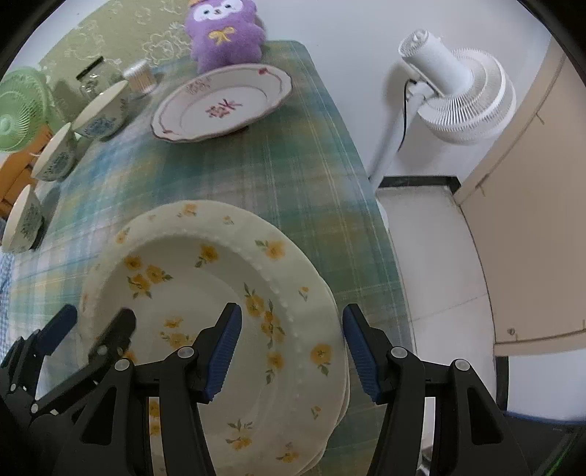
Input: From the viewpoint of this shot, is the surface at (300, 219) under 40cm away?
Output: Yes
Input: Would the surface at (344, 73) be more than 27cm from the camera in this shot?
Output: Yes
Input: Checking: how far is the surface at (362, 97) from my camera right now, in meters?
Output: 0.528
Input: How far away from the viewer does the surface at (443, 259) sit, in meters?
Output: 0.893
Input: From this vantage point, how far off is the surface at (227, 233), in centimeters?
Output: 13.1
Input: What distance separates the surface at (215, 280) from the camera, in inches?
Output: 5.7
